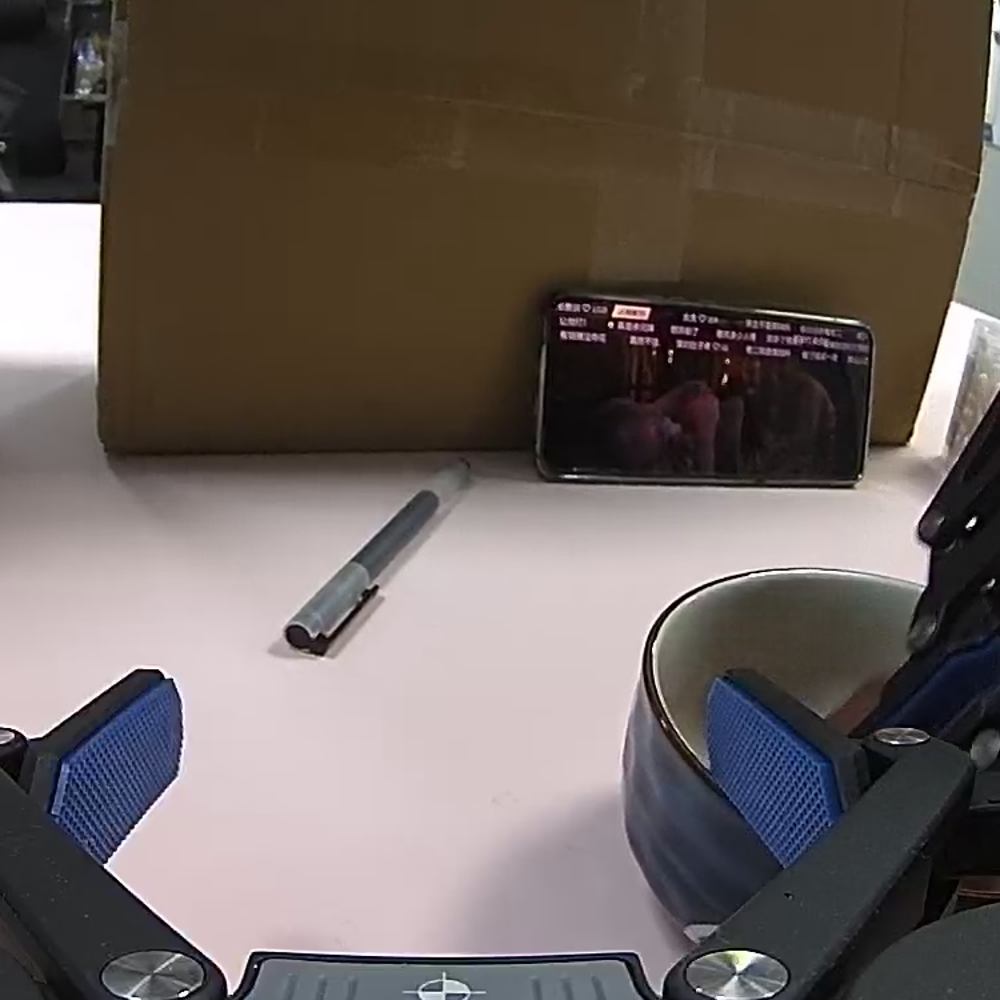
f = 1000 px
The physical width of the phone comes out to 7.4 cm.
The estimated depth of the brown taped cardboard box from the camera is 34.3 cm.
